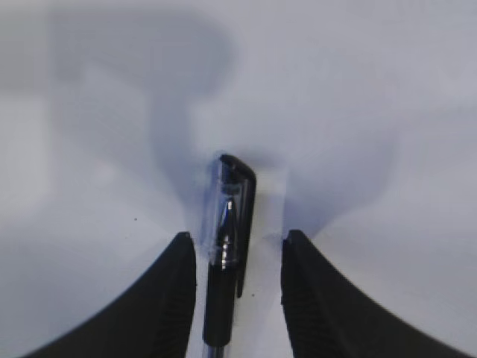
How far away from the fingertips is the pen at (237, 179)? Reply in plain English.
0.8 inches.
